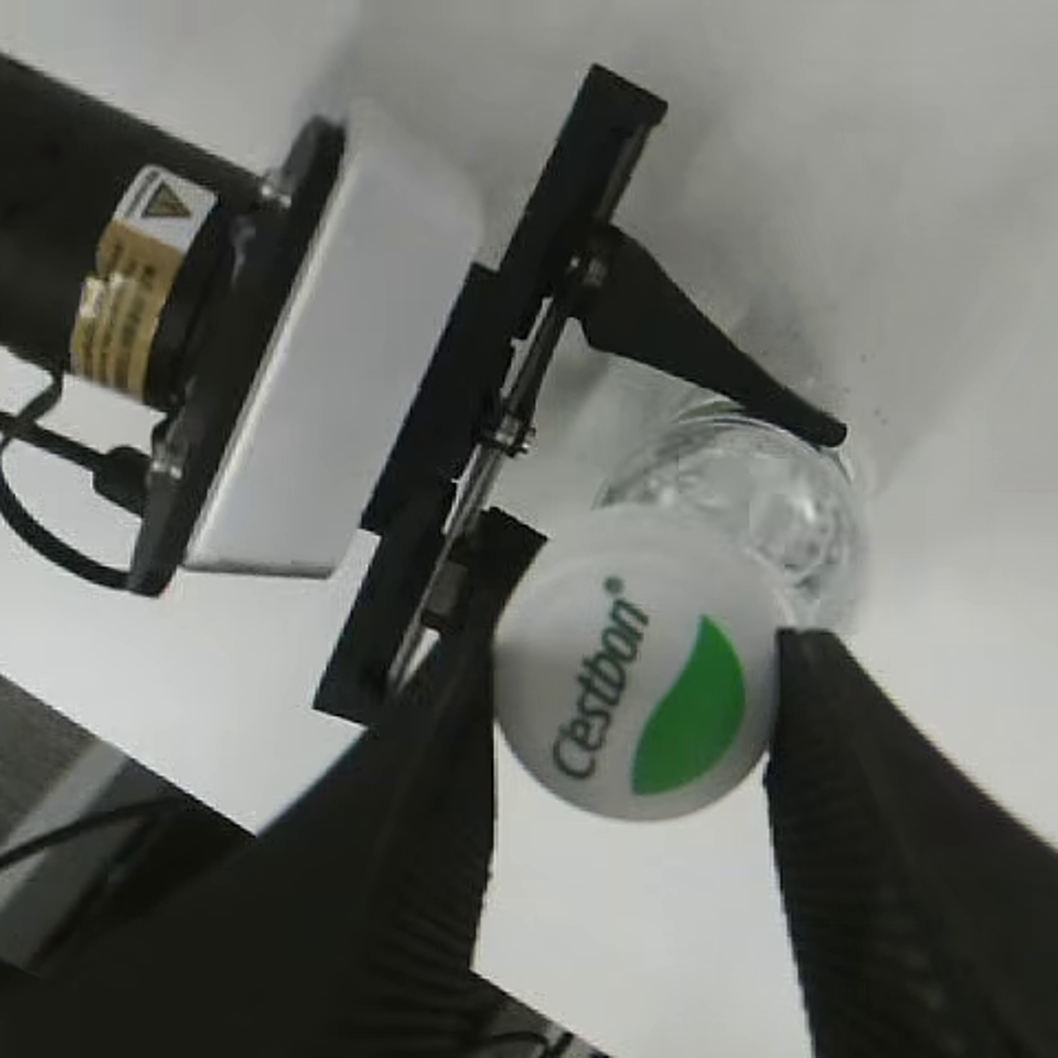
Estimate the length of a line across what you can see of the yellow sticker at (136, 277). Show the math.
Real size ≈ 4.6 cm
Endpoints: (97, 383), (175, 174)
Size in the image = √((175 - 97)² + (383 - 174)²) = 223 px
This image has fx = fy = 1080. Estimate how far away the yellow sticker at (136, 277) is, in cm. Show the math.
Distance from the camera = focal length · real size / size in the image = 1080 · 4.6 / 223 = 22.3 cm
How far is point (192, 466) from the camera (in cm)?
16.5
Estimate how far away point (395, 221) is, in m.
0.158
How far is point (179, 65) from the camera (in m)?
0.322
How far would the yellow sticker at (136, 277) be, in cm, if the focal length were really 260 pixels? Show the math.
Distance from the camera = focal length · real size / size in the image = 260 · 4.6 / 223 = 5.4 cm
